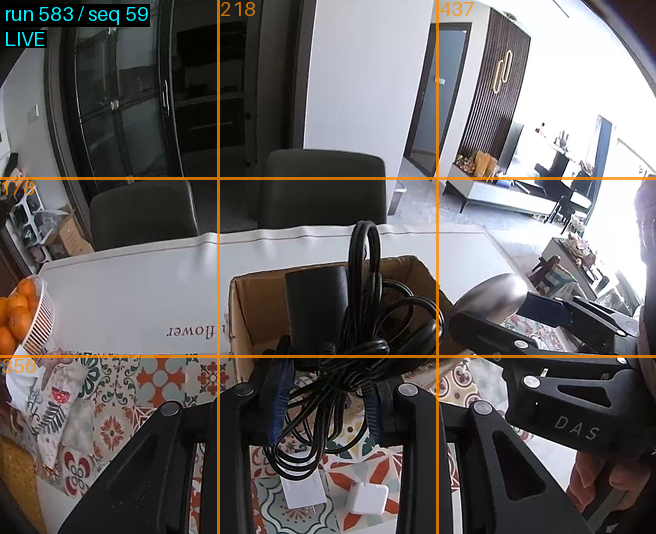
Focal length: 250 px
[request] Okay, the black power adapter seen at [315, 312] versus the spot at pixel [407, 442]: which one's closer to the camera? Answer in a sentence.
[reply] Depth-wise, of the black power adapter seen at [315, 312] and the spot at pixel [407, 442], the nearer is the spot at pixel [407, 442].
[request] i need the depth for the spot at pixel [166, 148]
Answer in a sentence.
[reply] Measured from the camera, the spot at pixel [166, 148] is 43.5 in away.
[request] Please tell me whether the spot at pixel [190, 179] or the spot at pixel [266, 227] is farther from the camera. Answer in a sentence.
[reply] Of the spot at pixel [190, 179] and the spot at pixel [266, 227], the one sitting further away is the spot at pixel [190, 179].
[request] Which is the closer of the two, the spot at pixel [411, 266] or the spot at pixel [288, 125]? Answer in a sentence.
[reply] Between the spot at pixel [288, 125] and the spot at pixel [411, 266], the nearer to the camera turns out to be the spot at pixel [411, 266].
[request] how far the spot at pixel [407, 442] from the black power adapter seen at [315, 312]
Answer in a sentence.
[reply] Measured point to point, the spot at pixel [407, 442] and the black power adapter seen at [315, 312] are 2.4 in apart.
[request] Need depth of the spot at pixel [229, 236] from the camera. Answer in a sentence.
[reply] By my estimate, the spot at pixel [229, 236] is 21.6 in from the camera.
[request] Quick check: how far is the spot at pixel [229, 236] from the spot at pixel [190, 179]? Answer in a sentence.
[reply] distance from the spot at pixel [229, 236] to the spot at pixel [190, 179] is roughly 90.4 in
